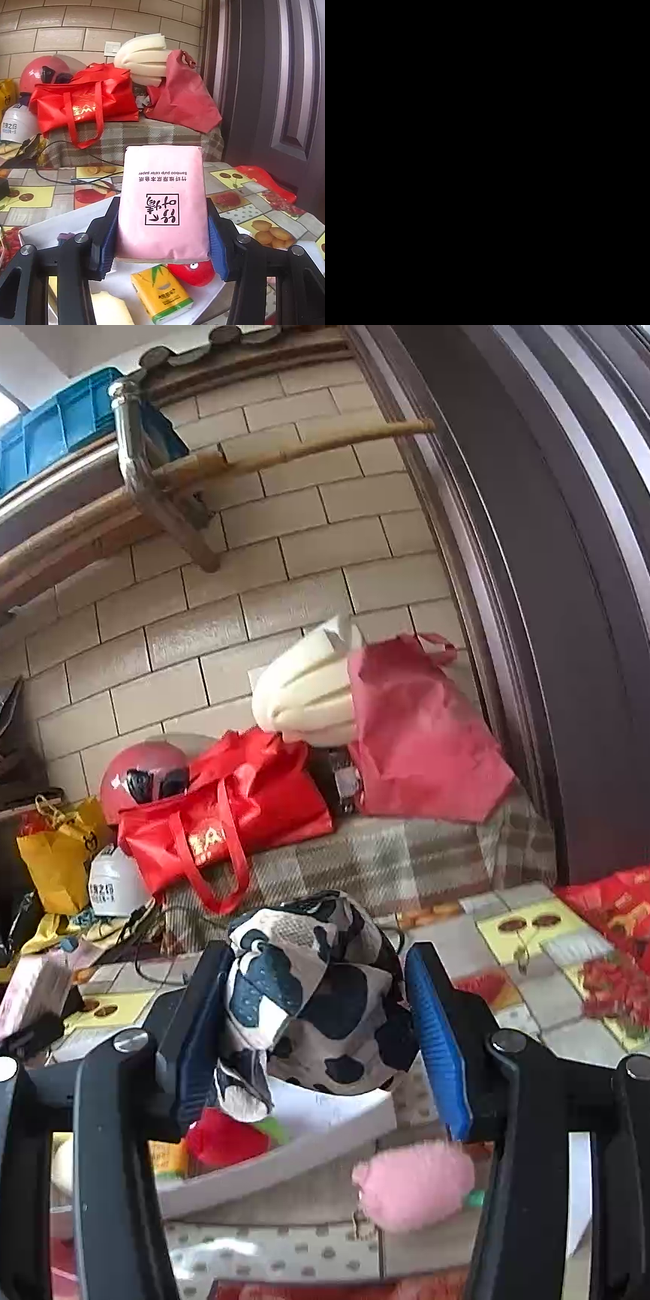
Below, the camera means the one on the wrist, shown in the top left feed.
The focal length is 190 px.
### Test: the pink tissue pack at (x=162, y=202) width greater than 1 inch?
Yes

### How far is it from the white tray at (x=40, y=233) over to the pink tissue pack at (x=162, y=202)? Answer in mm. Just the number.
259

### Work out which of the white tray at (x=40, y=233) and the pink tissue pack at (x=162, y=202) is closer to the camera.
pink tissue pack

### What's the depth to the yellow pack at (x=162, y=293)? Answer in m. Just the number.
0.180

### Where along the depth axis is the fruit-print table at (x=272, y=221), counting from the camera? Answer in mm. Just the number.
373

